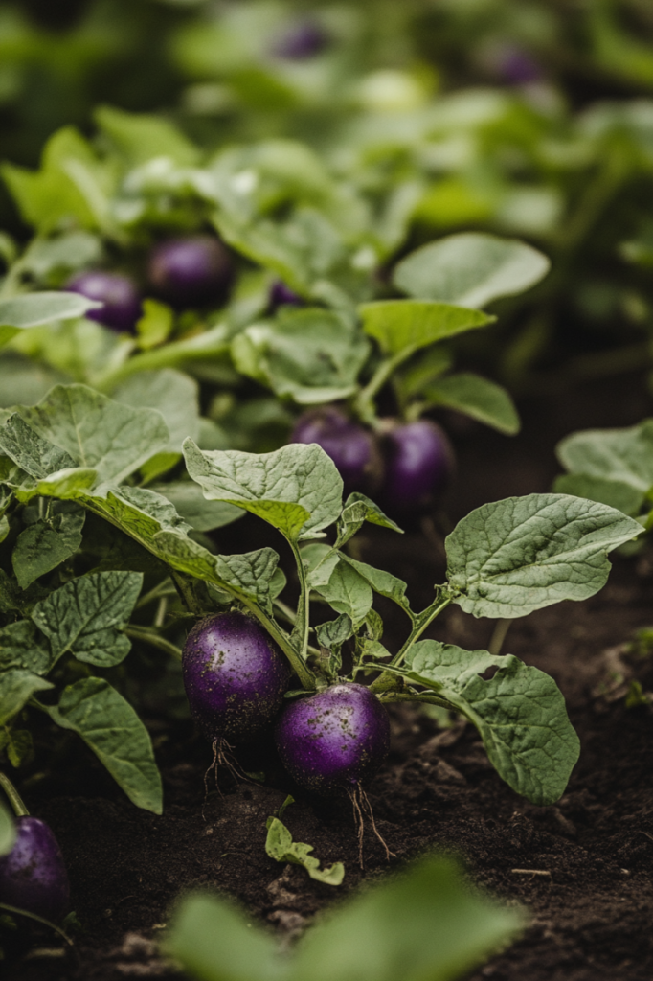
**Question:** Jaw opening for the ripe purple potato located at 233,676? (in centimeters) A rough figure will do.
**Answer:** ~5 cm

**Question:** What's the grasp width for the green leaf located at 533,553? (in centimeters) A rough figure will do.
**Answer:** ~6 cm

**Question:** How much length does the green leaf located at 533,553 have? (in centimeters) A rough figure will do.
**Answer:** ~10 cm

